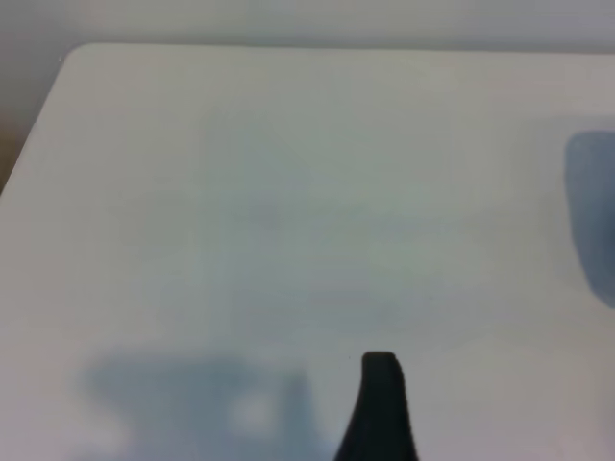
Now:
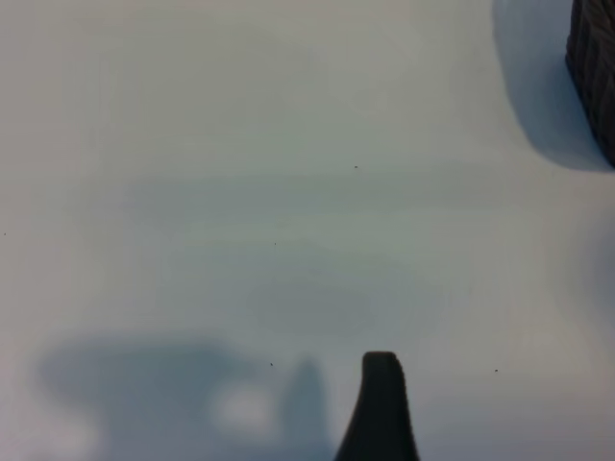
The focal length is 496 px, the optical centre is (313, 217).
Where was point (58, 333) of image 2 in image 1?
[150, 421]
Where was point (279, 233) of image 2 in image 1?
[336, 352]
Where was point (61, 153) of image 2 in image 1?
[164, 258]
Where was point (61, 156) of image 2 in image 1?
[164, 260]
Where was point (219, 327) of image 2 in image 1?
[279, 433]
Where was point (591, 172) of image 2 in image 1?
out of view
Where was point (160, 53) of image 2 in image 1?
[251, 173]
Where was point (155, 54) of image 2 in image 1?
[246, 173]
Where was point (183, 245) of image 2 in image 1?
[255, 353]
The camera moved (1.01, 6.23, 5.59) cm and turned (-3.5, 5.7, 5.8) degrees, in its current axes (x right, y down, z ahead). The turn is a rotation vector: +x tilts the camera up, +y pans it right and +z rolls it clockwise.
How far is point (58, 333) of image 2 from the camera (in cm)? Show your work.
Match in image 1: (150, 421)
Lens distortion: small
Corrected for the turn = (150, 421) rotated by (3.5, -5.7, -5.8) degrees = (119, 411)
Disparity in y = 411 − 333 = 78 px
Pixels from centre = 411 − 217 = 194 px
Depth = (focal length × move down − pixels from centre × move ahead) ÷ disparity = (496 × 6.23 − 194 × 5.59) ÷ 78 = (3090.08 − 1084.46) ÷ 78 = 2005.62 ÷ 78 = 25.7 cm
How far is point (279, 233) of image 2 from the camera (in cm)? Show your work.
Match in image 1: (336, 352)
Lens distortion: small
Corrected for the turn = (336, 352) rotated by (3.5, -5.7, -5.8) degrees = (299, 319)
Disparity in y = 319 − 233 = 86 px
Pixels from centre = 319 − 217 = 102 px
Depth = (focal length × move down − pixels from centre × move ahead) ÷ disparity = (496 × 6.23 − 102 × 5.59) ÷ 86 = (3090.08 − 570.18) ÷ 86 = 2519.9 ÷ 86 = 29.3 cm
